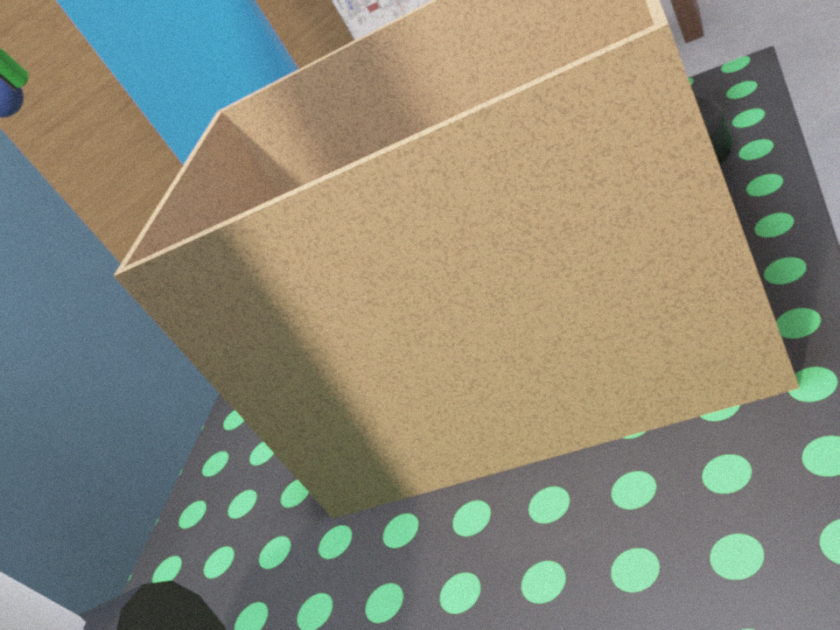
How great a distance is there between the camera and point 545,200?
1.291 ft

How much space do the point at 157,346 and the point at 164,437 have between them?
0.117 meters

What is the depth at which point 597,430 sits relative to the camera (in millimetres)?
485

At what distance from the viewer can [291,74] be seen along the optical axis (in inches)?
22.60

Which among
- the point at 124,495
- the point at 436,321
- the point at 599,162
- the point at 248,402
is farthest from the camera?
the point at 124,495

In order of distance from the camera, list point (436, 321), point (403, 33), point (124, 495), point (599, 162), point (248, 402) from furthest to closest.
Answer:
point (124, 495) → point (403, 33) → point (248, 402) → point (436, 321) → point (599, 162)

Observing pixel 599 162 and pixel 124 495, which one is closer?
pixel 599 162

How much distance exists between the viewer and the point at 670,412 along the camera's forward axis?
1.546 feet

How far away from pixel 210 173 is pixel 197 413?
621 millimetres

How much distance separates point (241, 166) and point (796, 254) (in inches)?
14.79

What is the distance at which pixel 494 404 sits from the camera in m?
0.480

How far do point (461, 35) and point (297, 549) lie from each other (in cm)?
35.4

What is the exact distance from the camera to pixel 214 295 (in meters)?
0.448

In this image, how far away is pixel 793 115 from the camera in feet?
2.101

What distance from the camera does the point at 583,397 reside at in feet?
1.542

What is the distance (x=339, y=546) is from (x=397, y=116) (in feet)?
0.960

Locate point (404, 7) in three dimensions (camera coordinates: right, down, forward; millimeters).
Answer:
(-39, -776, 2118)

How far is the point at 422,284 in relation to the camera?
431 millimetres

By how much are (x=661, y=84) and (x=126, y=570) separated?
32.67 inches

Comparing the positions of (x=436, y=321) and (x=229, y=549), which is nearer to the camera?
(x=436, y=321)

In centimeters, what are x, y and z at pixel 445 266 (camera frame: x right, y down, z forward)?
(1.3, -2.4, 42.2)

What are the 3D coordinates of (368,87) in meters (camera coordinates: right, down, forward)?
(-0.035, -0.155, 0.574)

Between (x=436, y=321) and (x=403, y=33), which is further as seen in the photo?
(x=403, y=33)
